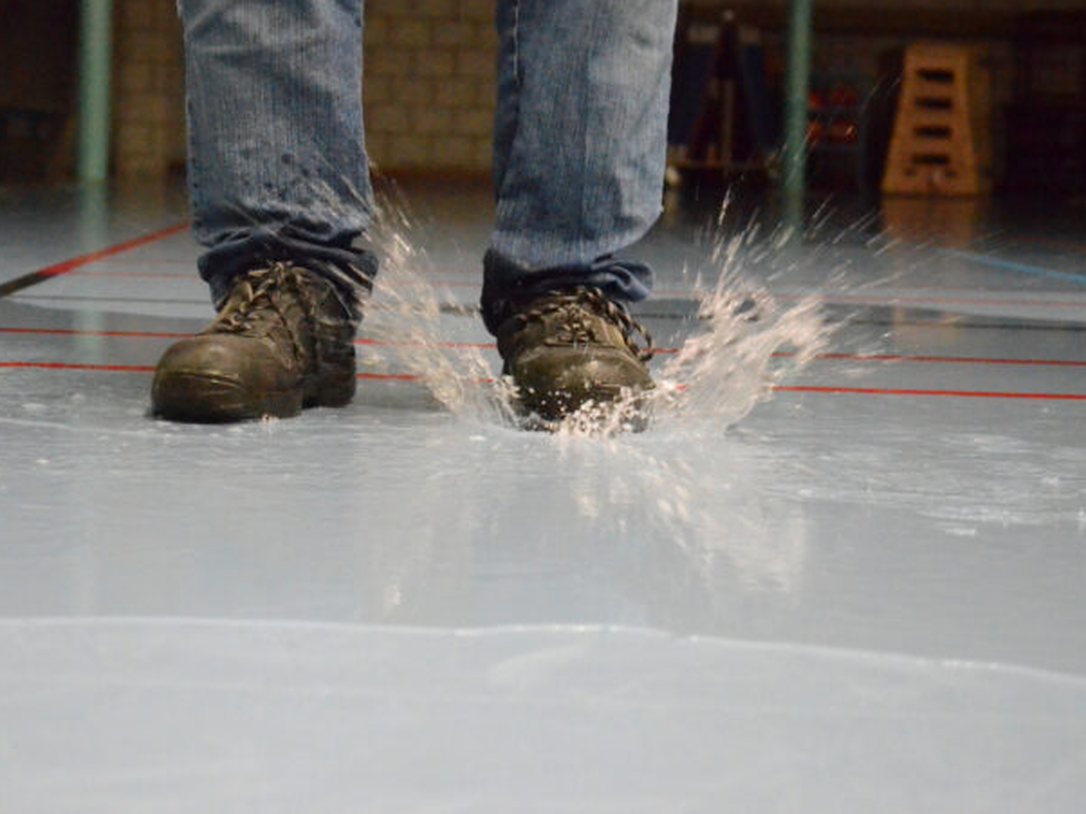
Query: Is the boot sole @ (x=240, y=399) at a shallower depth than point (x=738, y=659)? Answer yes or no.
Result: no
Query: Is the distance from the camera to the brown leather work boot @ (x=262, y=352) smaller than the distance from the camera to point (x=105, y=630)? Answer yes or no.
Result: no
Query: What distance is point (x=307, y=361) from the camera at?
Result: approx. 2.10 meters
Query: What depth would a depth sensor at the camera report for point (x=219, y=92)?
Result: approx. 2.14 meters
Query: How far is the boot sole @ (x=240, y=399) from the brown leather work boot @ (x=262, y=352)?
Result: approx. 0.05 meters
